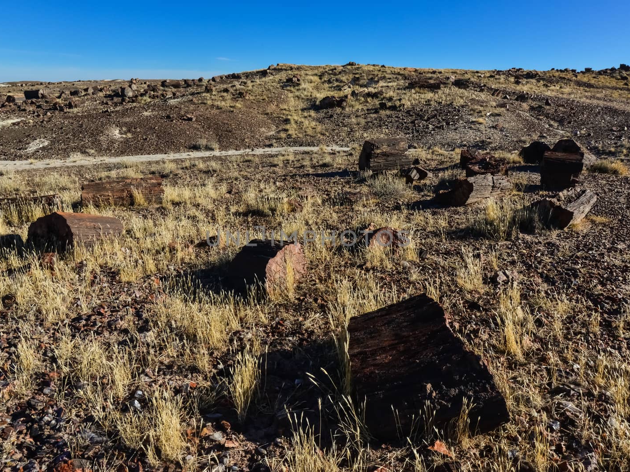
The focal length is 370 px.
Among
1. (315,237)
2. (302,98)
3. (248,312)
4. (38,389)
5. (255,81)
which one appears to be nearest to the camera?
(38,389)

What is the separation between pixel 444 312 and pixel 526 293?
1.99m

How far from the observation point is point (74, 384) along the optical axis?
116 inches

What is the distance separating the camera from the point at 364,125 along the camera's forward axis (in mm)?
23421

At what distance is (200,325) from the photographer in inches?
145

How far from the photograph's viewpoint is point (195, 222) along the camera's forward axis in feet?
24.5

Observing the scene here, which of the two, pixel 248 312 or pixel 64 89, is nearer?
pixel 248 312

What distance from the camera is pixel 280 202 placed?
8172 mm

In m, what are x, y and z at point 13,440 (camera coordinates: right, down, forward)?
(-2.02, 1.37, 2.41)

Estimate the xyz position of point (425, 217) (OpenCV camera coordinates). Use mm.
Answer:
(2182, -365, 7342)

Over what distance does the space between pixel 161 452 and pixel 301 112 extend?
89.6ft

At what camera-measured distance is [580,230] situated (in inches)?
249

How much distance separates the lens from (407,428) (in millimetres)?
2492

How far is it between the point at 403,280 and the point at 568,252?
104 inches

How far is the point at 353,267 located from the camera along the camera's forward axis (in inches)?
206

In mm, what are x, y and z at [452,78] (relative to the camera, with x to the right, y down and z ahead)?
(12730, -14648, 34460)

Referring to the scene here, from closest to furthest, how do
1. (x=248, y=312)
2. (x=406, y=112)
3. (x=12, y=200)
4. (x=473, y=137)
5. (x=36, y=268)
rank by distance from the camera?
(x=248, y=312) → (x=36, y=268) → (x=12, y=200) → (x=473, y=137) → (x=406, y=112)

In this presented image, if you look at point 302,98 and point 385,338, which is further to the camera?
point 302,98

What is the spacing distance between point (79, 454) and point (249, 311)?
1.94 metres

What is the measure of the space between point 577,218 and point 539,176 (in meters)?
4.74

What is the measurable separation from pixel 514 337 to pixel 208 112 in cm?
2521

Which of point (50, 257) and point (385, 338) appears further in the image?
point (50, 257)

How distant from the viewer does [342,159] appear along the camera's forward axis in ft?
48.4
